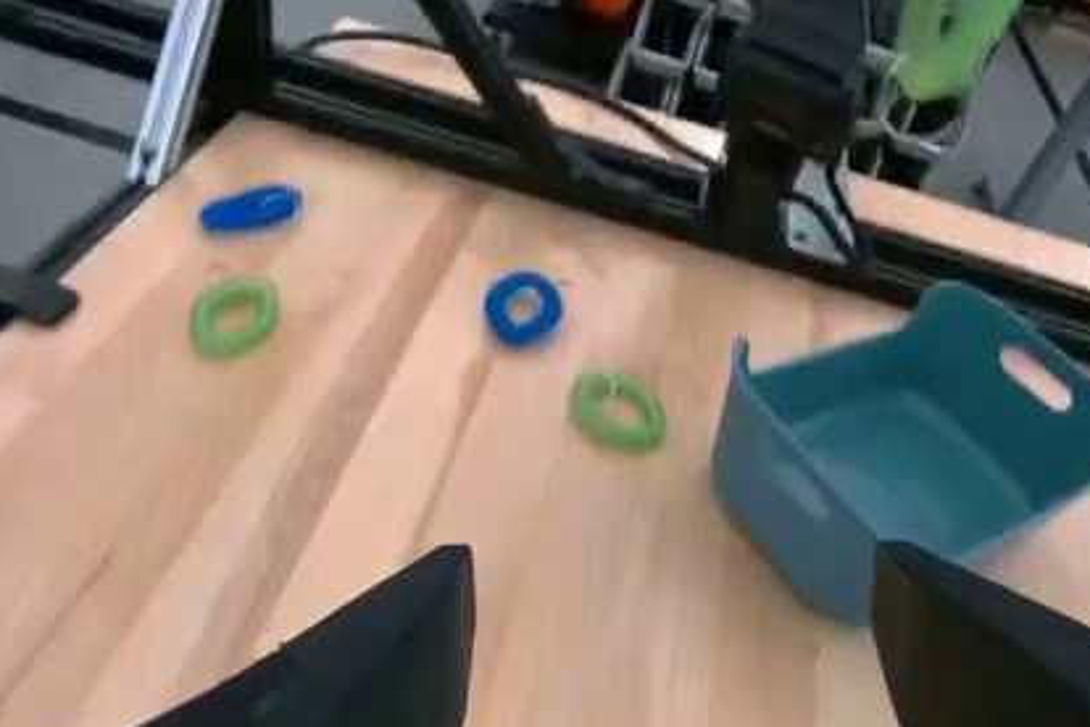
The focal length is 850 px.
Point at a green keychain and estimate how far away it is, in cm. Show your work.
Pixel: (638, 438)
Endpoints: (569, 408), (666, 416)
Size in pixels = sqrt((666 - 569)^2 + (416 - 408)^2) = 97 px
Real size ≈ 5.3 cm
Distance from the camera = focal length * real size / size in pixels = 850 * 5.3 / 97 = 46.4 cm
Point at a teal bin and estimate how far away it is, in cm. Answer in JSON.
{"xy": [888, 441], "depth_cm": 48.8}
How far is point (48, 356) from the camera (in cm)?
40.4
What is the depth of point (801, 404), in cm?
47.4
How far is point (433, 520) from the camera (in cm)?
38.9
